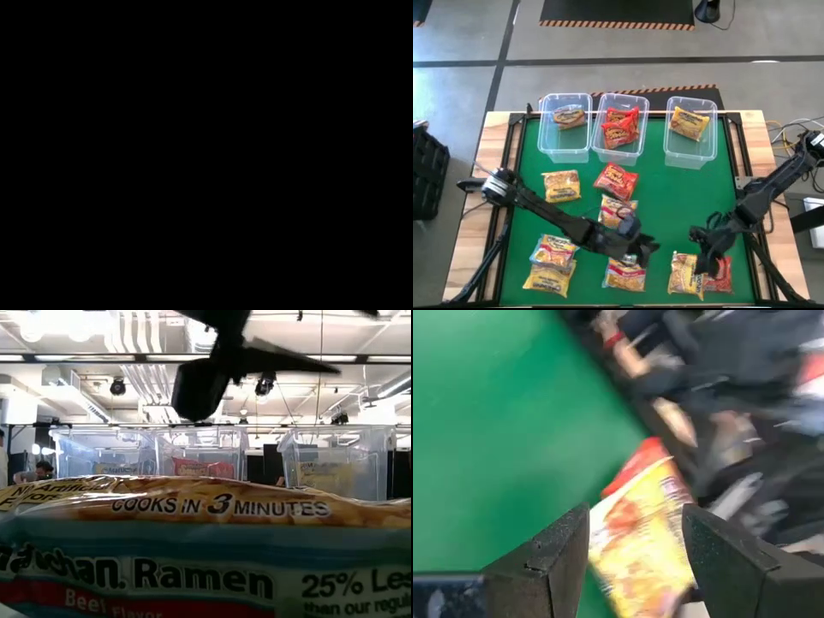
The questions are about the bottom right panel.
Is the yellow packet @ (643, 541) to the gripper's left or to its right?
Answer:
Right, as far as I can tell.
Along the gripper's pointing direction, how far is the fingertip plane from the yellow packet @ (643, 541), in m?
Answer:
Roughly 0.104 m.
